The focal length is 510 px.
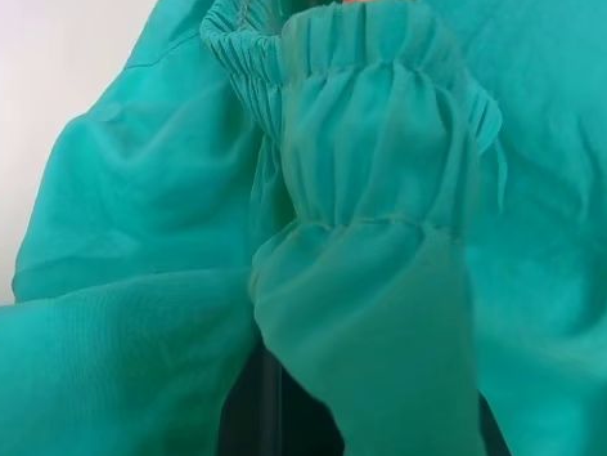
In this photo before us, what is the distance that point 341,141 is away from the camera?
0.065m

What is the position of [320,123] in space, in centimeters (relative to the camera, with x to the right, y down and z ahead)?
(0.2, -1.4, 6.7)

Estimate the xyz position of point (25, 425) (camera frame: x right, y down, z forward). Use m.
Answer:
(-0.045, 0.032, 0.079)

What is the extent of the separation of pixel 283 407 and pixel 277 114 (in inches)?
1.81

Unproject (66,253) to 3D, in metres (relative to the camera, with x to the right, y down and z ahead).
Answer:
(-0.054, 0.006, 0.112)

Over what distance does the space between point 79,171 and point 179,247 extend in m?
0.031

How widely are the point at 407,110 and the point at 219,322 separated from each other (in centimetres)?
4.8

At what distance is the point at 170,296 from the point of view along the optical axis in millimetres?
88

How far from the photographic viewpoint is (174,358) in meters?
0.085

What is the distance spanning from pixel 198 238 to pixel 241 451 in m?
0.061

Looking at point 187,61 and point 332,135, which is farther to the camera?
point 187,61

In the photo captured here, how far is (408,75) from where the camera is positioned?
67mm

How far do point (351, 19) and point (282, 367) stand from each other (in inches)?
1.81

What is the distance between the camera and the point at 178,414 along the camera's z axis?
84 mm

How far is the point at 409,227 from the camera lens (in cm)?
6.2

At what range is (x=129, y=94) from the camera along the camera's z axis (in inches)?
5.12

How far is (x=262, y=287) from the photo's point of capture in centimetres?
6.6

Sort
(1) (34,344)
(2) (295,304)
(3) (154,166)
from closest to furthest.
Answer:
(2) (295,304) → (1) (34,344) → (3) (154,166)

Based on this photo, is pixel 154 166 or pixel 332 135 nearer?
pixel 332 135

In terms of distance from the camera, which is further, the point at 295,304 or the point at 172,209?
the point at 172,209

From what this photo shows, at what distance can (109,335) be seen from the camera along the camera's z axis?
0.084 m

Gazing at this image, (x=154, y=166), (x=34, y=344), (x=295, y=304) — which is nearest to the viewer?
(x=295, y=304)
